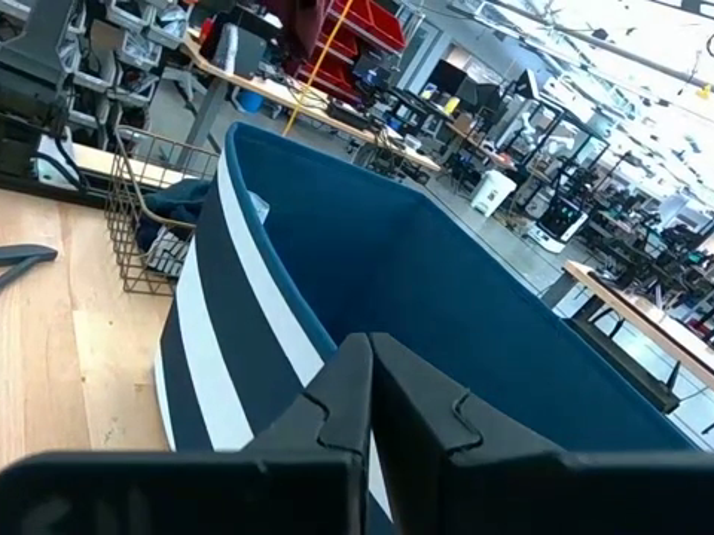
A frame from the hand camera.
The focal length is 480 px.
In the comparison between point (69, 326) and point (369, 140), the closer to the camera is point (69, 326).
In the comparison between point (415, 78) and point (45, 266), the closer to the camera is point (45, 266).
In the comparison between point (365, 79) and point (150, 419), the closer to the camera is point (150, 419).
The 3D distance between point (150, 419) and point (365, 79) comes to 485.2 cm.
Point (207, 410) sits 32.3 cm from the camera.
